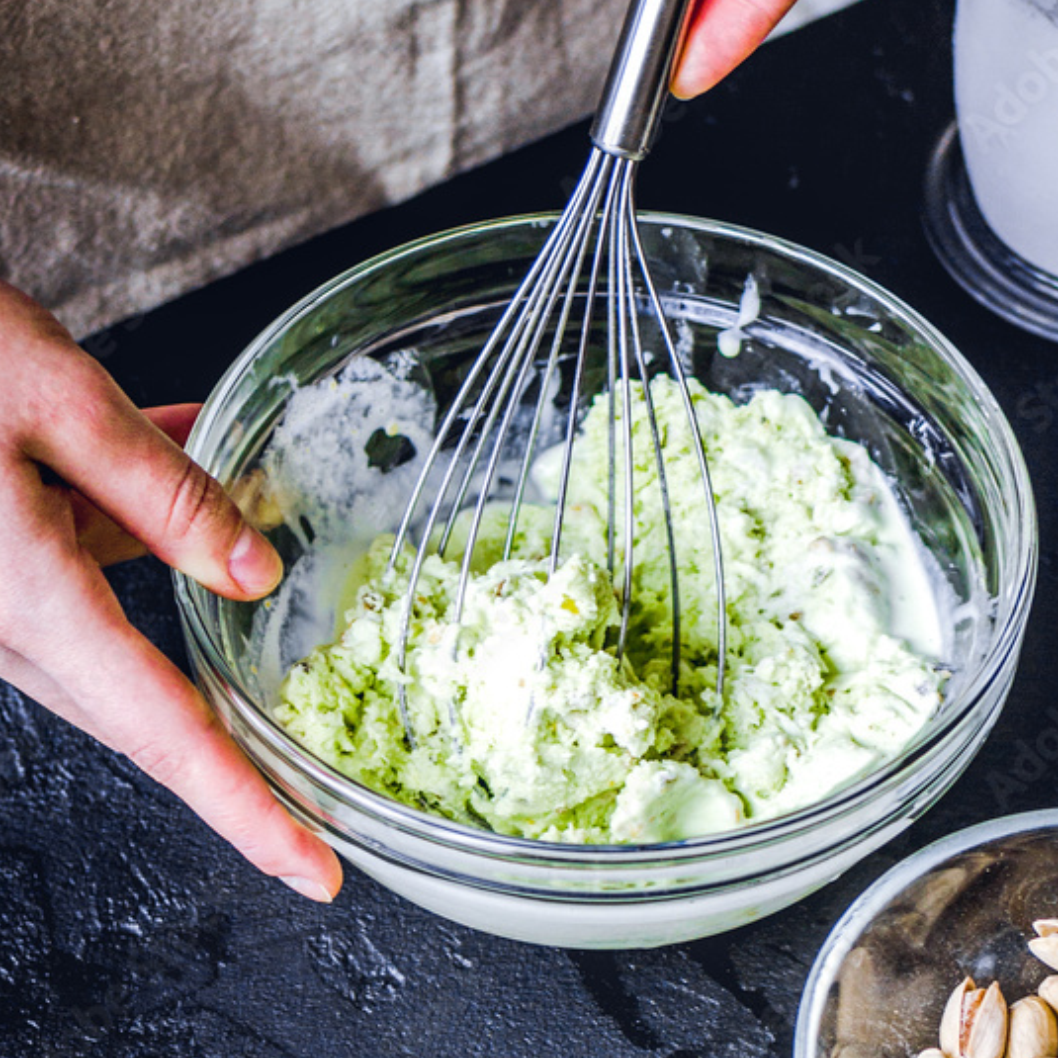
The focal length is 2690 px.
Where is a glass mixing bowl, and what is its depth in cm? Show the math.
Pixel: (354, 495)
Opposite edges: (182, 578), (1031, 554)
Span in the image = √((1031 - 182)² + (578 - 554)²) = 849 px
Actual span ≈ 17.7 cm
Depth = focal length × actual span / span in the image = 2690 × 17.7 / 849 = 56.1 cm
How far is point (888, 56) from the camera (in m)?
0.682
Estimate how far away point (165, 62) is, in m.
0.613
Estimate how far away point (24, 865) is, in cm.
55.4
